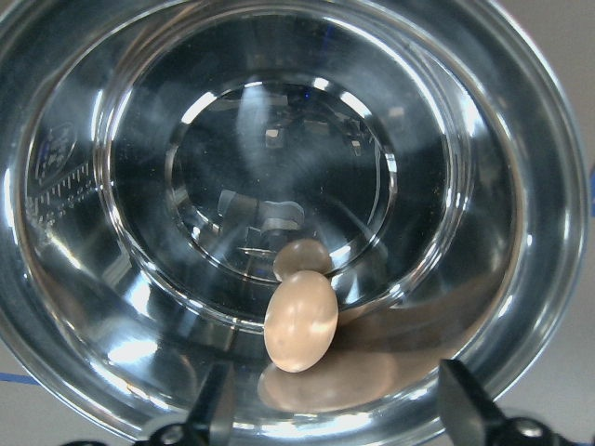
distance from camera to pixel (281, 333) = 245 millimeters
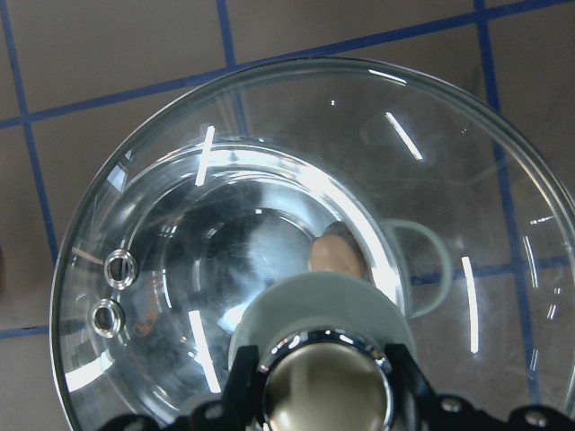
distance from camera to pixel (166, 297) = 240 millimeters
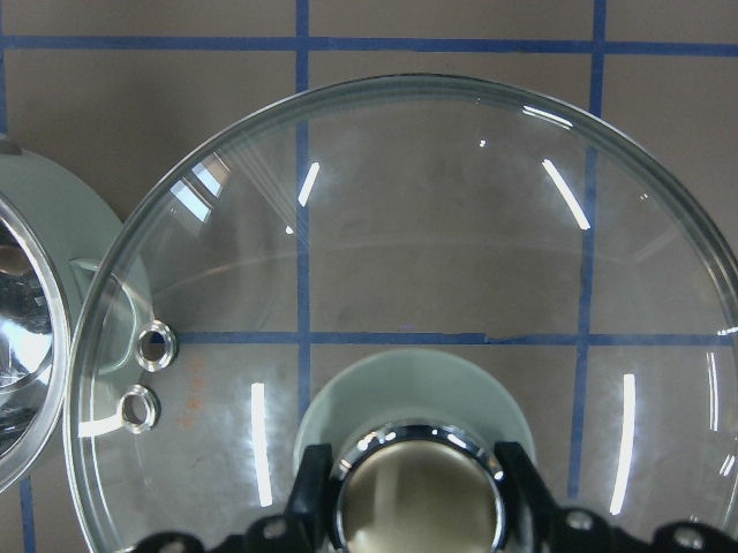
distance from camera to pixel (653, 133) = 434 millimeters
